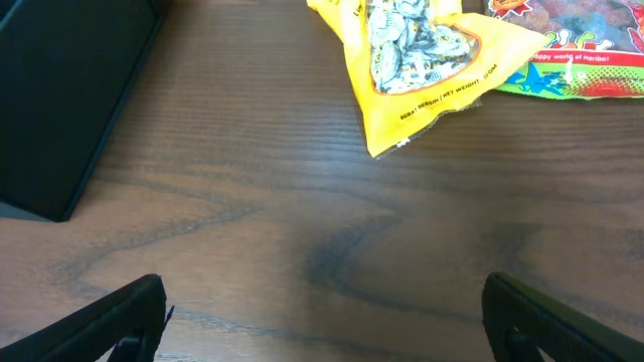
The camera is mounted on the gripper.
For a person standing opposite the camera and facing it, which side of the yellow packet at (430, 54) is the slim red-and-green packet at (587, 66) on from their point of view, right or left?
left
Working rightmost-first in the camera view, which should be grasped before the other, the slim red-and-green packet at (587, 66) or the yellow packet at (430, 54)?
the slim red-and-green packet
